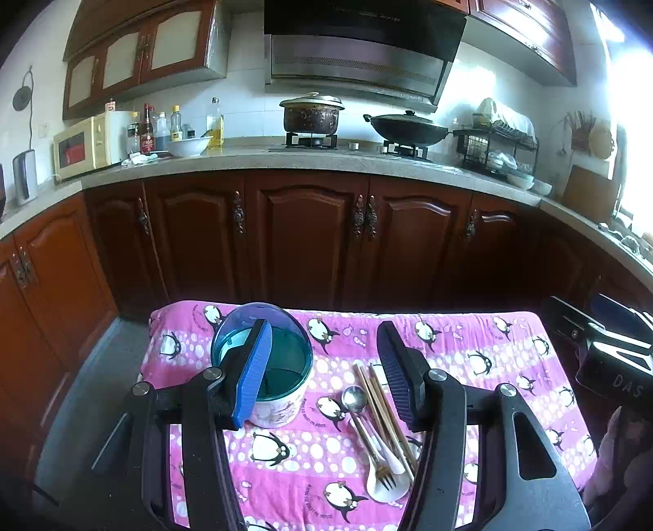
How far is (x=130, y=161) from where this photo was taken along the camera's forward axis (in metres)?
0.733

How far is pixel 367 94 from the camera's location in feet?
3.397

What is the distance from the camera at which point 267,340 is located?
113 millimetres

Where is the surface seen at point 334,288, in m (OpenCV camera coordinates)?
(0.044, 0.082, 0.956)

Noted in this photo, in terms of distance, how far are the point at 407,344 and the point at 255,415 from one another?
28.1cm

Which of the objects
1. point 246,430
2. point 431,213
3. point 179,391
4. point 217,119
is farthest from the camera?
point 217,119

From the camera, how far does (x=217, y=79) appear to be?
3.138 ft

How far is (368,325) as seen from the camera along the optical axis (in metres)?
0.425

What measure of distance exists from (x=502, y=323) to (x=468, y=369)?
14.2 centimetres

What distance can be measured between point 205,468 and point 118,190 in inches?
41.67

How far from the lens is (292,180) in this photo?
745 mm

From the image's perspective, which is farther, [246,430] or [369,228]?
[369,228]

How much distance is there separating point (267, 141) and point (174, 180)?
57.9cm

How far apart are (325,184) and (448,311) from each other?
2.559 ft

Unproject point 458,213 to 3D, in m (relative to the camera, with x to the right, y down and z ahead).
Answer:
(0.493, -0.197, 0.806)

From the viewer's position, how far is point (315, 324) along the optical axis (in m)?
0.422

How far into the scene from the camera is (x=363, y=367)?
0.392 meters

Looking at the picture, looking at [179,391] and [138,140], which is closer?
[179,391]

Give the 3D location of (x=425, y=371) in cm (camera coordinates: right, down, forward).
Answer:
(3.8, 3.9, 8.2)

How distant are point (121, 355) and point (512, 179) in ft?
6.908

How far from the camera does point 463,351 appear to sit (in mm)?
404

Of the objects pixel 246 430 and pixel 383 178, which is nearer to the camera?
pixel 246 430

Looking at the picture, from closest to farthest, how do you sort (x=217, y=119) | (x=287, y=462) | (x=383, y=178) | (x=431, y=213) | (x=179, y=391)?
(x=179, y=391)
(x=287, y=462)
(x=383, y=178)
(x=431, y=213)
(x=217, y=119)
